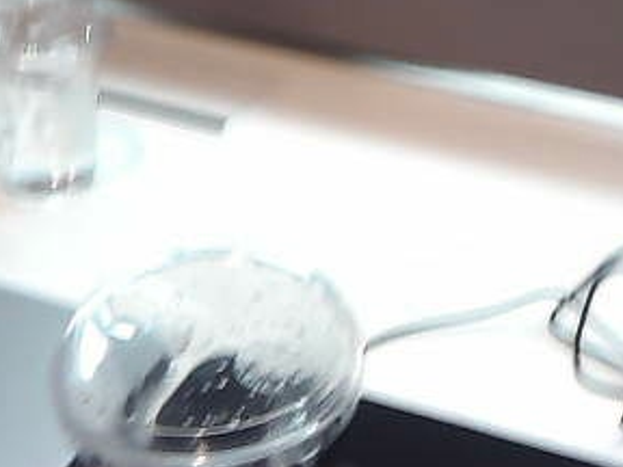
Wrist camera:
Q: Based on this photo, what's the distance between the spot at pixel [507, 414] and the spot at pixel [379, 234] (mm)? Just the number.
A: 162
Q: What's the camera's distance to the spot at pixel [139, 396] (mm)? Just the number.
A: 291
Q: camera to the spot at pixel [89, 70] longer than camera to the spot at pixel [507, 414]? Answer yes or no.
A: yes
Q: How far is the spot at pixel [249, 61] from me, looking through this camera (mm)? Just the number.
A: 817
